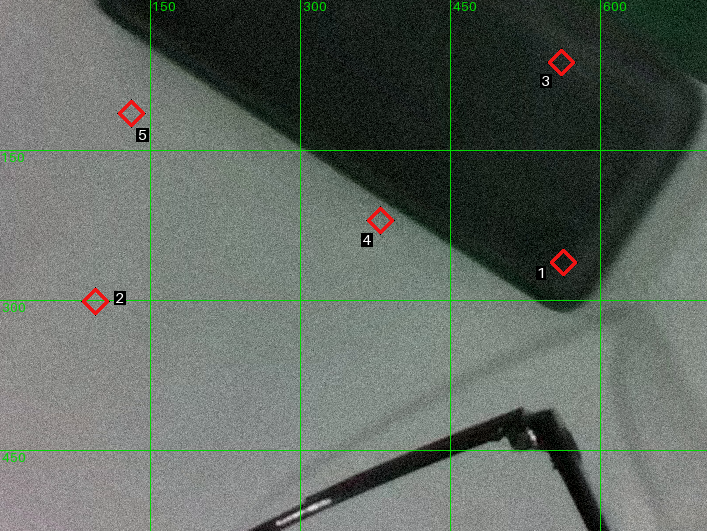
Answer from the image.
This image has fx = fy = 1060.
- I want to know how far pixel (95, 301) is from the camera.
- About 0.315 m.
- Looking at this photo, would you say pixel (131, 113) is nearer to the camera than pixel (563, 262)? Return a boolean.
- False
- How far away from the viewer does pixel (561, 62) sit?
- About 0.272 m.
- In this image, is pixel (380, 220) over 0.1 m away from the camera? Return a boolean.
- True
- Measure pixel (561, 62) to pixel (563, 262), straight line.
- About 0.053 m.
